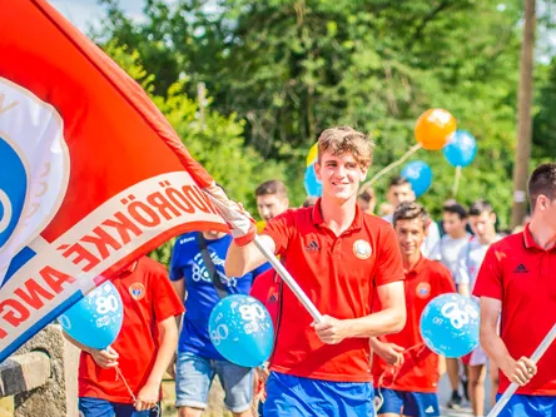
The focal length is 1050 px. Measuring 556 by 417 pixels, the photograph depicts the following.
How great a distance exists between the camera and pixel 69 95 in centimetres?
452

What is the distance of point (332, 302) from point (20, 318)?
50.4 inches

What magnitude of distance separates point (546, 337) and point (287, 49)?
62.2 feet

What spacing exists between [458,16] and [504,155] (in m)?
4.21

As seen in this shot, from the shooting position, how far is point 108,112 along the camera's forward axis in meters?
4.52

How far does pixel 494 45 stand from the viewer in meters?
25.8

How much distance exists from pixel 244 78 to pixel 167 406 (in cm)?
1370

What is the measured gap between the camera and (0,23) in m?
4.47

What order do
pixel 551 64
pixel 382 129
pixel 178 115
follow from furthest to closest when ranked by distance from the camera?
pixel 551 64, pixel 382 129, pixel 178 115

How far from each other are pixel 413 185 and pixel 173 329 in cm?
835

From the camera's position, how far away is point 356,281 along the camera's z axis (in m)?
4.62

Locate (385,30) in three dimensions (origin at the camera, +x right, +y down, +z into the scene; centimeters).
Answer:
(238, -393, 2349)

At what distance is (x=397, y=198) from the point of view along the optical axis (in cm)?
964

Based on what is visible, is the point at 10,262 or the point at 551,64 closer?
the point at 10,262

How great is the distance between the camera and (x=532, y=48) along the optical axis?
58.8 feet

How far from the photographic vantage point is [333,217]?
183 inches

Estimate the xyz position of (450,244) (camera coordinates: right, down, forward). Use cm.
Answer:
(169, 35, 1027)

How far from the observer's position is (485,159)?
26.3 meters

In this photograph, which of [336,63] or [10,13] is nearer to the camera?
[10,13]

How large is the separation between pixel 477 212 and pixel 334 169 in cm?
536

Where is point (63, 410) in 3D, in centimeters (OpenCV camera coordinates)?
(-125, 119, 632)

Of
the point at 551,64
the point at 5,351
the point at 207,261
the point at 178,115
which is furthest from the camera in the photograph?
the point at 551,64

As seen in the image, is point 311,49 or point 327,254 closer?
point 327,254
